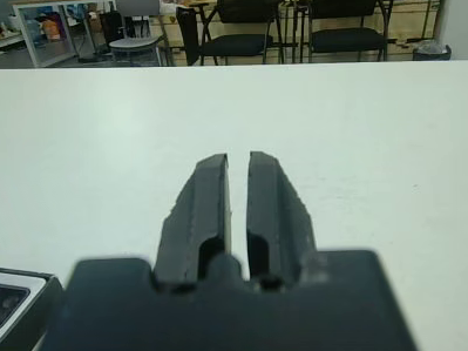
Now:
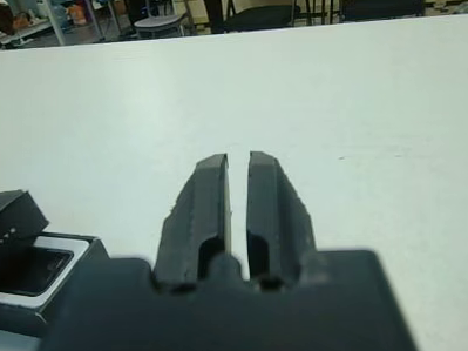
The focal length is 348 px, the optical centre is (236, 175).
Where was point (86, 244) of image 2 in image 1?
[42, 282]
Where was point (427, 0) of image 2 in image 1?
[389, 37]
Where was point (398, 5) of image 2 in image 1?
[363, 40]
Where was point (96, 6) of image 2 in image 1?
[72, 23]
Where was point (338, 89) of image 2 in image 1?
[294, 129]
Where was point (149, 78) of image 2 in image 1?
[118, 107]
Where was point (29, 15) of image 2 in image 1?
[1, 28]
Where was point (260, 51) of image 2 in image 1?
[227, 86]
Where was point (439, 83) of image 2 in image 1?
[383, 128]
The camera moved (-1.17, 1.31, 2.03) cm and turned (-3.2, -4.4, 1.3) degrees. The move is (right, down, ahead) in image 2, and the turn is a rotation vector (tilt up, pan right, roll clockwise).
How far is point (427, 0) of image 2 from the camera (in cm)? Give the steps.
Same point in image 1: (389, 37)
Lens distortion: small
With the camera's turn undone = (389, 37) rotated by (3.2, 4.4, -1.3) degrees = (423, 4)
Parallax in x = 423 - 427 = -4 px, too small to triangulate
Estimated depth ≈ 223.7 cm
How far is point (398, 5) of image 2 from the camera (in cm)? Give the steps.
Same point in image 1: (363, 40)
Lens distortion: small
With the camera's turn undone = (363, 40) rotated by (3.2, 4.4, -1.3) degrees = (394, 9)
Parallax in x = 394 - 398 = -4 px, too small to triangulate
Estimated depth ≈ 193.1 cm
